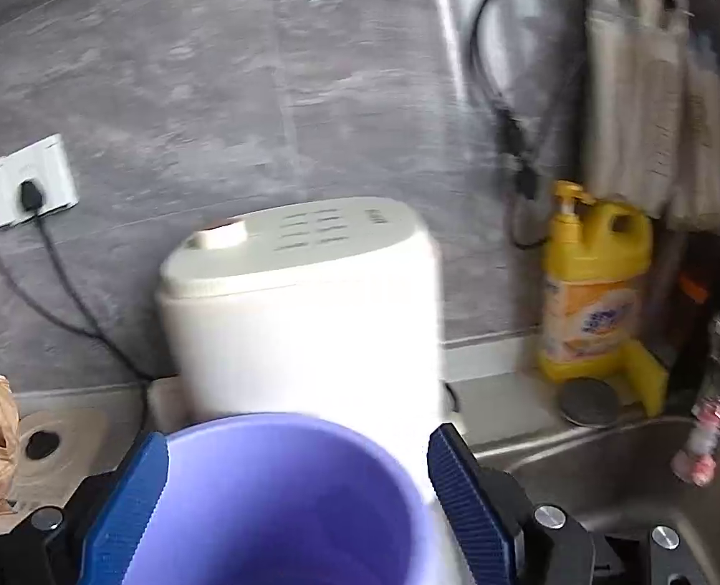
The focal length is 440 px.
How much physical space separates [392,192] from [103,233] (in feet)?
1.09

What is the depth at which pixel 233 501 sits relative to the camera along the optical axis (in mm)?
270

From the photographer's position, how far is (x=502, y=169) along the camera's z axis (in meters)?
0.47

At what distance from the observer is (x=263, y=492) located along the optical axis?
0.27 meters

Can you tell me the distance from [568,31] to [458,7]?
5.52 inches

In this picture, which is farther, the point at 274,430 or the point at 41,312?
the point at 41,312

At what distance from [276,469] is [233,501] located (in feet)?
0.14

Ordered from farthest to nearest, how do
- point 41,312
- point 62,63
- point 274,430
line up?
point 41,312 → point 62,63 → point 274,430

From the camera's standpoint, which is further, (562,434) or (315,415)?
(562,434)

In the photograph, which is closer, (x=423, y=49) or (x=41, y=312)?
(x=423, y=49)

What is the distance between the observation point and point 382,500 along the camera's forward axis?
0.23 metres

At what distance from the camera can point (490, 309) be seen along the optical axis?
535 mm

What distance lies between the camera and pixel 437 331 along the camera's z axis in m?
0.30

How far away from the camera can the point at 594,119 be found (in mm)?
410

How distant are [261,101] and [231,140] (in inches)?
2.07

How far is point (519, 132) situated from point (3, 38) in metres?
0.62

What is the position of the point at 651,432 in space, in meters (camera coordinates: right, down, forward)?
(0.360, 0.159, 0.427)

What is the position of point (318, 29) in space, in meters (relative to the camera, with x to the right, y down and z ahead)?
(-0.034, -0.272, 0.395)

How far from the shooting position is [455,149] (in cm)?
45.8

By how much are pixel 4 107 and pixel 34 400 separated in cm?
42.2

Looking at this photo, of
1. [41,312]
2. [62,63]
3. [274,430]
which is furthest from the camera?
[41,312]

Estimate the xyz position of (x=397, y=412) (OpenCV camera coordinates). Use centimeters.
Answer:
(2.7, 8.3, 29.6)

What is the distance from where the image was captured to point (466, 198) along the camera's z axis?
0.48 meters
